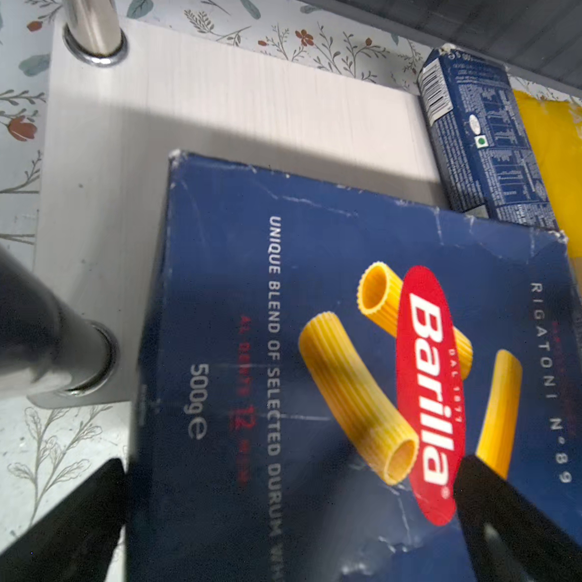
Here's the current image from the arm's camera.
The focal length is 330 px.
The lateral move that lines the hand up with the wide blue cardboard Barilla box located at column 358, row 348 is 0.022 meters to the right.
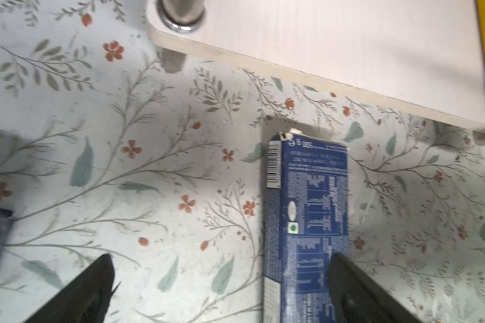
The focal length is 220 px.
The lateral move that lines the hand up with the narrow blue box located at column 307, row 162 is 0.076 meters to the right.
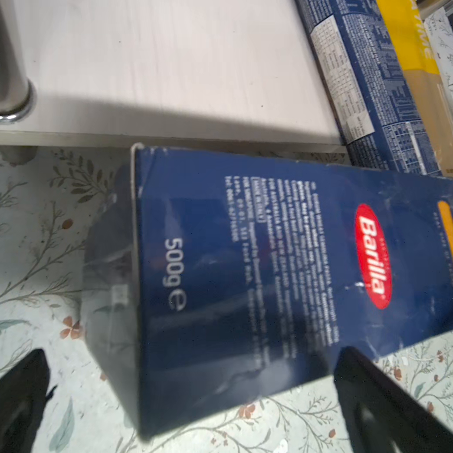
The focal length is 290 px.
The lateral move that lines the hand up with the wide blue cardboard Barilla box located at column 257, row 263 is 0.021 meters to the right.
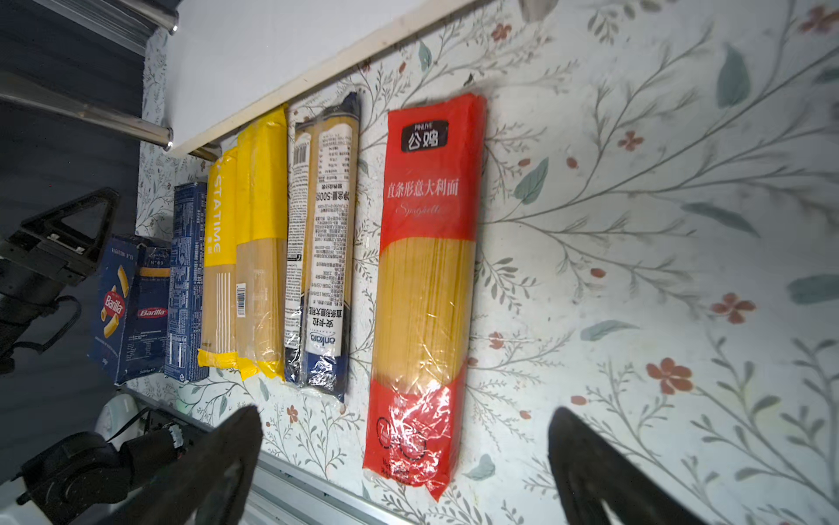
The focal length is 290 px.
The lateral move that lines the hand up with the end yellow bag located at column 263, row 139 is 0.174 meters to the left.
